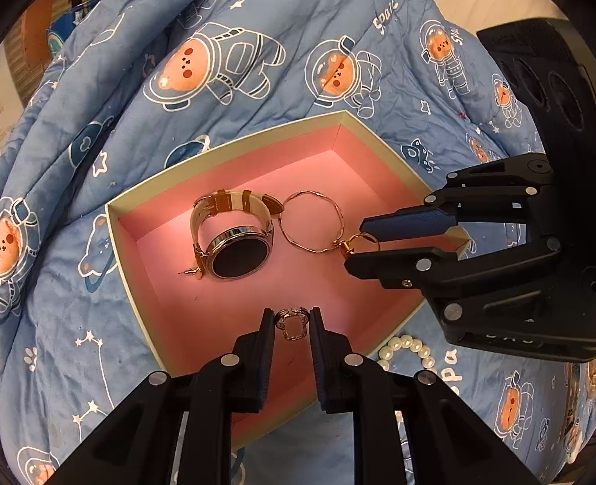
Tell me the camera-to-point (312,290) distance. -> 16cm
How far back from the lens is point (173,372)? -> 8cm
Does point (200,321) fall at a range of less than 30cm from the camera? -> yes
